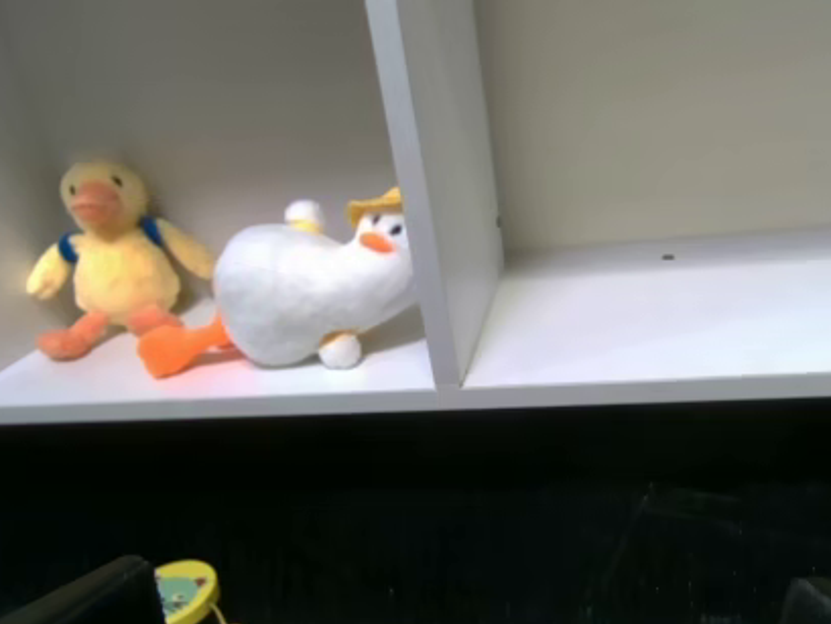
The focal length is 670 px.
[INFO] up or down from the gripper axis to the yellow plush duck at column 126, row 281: down
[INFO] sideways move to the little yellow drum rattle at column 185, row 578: left 155 millimetres
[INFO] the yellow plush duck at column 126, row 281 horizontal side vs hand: left
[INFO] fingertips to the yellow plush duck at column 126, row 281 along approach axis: 333 millimetres
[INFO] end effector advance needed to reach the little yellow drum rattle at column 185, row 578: 176 millimetres
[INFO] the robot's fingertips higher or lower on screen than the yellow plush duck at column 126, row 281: lower
